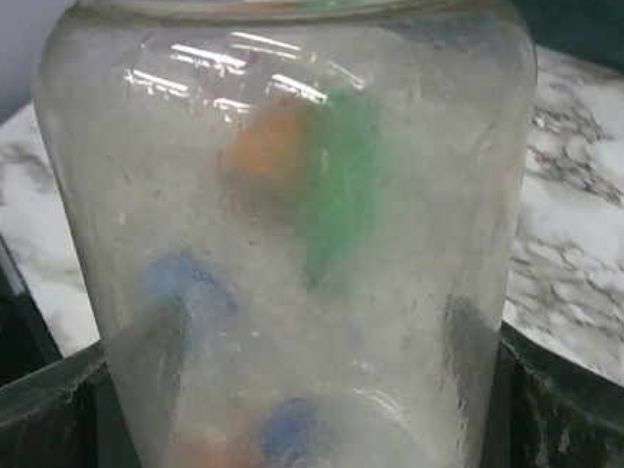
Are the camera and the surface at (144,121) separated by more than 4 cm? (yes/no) yes
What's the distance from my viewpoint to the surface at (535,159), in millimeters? 405 mm
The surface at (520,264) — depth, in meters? 0.37 m
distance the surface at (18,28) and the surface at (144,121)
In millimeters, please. 688 mm
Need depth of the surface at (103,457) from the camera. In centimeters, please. 10 cm
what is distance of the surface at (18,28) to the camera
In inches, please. 25 in
